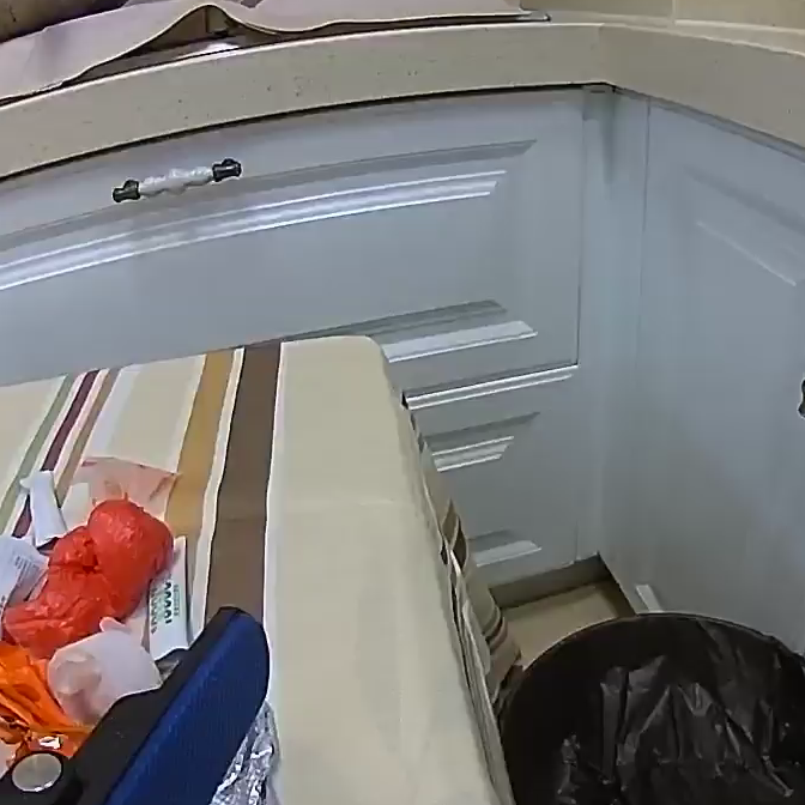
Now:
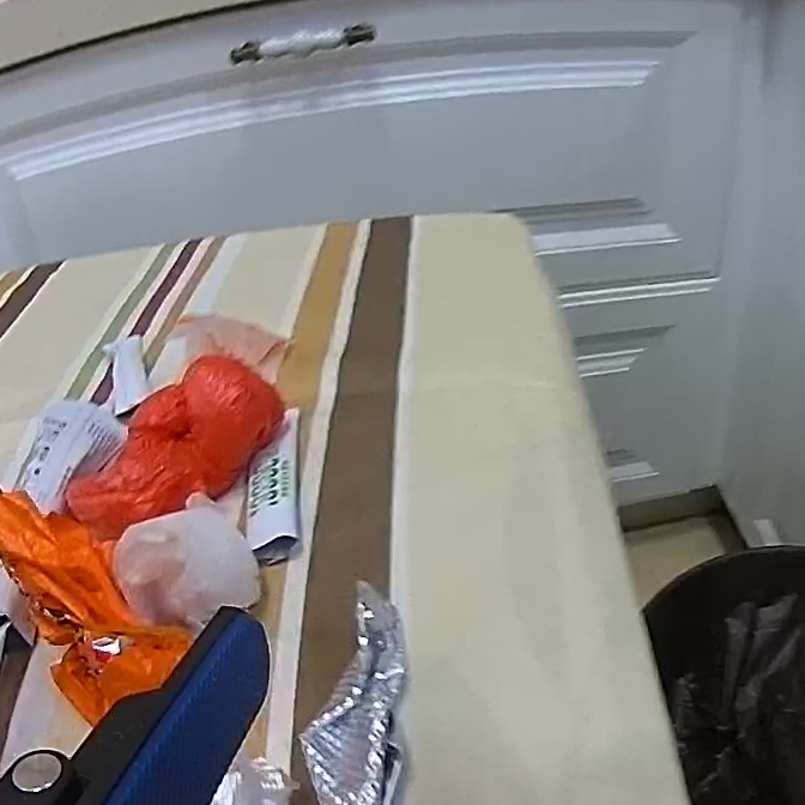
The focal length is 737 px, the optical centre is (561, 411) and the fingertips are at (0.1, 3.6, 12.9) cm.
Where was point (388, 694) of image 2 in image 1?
[262, 769]
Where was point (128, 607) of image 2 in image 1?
[63, 712]
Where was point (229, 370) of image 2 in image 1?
[125, 513]
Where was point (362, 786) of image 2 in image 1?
out of view
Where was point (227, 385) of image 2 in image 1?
[123, 525]
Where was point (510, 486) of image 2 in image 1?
[359, 597]
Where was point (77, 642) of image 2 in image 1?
[26, 741]
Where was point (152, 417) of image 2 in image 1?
[67, 554]
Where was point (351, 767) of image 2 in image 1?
out of view
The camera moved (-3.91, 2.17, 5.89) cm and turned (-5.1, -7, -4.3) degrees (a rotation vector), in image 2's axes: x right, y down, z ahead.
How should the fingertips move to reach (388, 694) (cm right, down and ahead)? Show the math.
In image 1: (262, 769)
Lens distortion: too large to triangulate
Depth ≈ 19.3 cm
Right of the camera ≈ -4.9 cm
Down from the camera ≈ 8.0 cm
Offset = (right, down, depth) − fingertips = (-4.9, 8.0, 19.3) − (0.1, 3.6, 12.9) = (-5.0, 4.4, 6.4) cm
Between the fingers? no
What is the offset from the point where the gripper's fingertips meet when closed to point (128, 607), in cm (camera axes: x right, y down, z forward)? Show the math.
In image 1: (63, 712)
Lens distortion: too large to triangulate
Depth ≈ 18.6 cm
Right of the camera ≈ -12.9 cm
Down from the camera ≈ 5.8 cm
Offset = (right, down, depth) − fingertips = (-12.9, 5.8, 18.6) − (0.1, 3.6, 12.9) = (-13.0, 2.2, 5.7) cm
Between the fingers? no
